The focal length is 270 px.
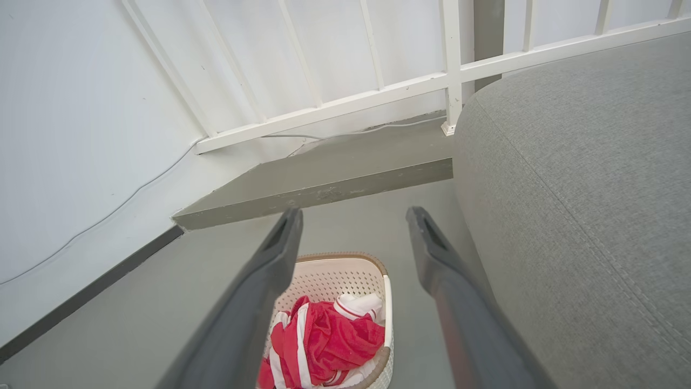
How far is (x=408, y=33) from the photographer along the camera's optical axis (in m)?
0.879

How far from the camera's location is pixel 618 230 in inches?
7.64

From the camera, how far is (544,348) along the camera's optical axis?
242 mm

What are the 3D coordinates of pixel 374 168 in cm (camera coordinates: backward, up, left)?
(-80.8, 7.3, -8.7)

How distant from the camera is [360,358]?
0.426m

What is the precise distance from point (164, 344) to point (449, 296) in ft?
2.605

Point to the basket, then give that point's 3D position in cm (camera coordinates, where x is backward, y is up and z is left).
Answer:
[345,272], at (-51.4, -15.6, 0.0)

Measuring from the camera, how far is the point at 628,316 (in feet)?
0.543

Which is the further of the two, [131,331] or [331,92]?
[331,92]

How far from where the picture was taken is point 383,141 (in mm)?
929

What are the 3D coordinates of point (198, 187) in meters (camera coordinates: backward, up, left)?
(-0.963, 0.019, 0.538)

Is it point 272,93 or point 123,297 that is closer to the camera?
point 123,297

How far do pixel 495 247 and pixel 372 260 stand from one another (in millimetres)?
196

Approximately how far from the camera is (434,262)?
8.2cm

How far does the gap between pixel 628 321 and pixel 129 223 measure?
1.140m

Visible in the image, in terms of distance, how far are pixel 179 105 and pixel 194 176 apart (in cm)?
24.6

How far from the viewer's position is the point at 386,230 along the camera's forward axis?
2.265ft

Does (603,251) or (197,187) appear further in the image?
(197,187)
